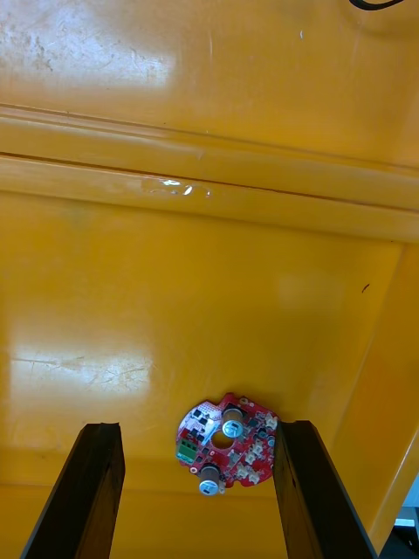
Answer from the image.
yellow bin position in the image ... [210, 105]
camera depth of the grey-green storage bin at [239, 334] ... grey-green storage bin not visible
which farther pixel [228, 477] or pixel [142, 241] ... pixel [228, 477]
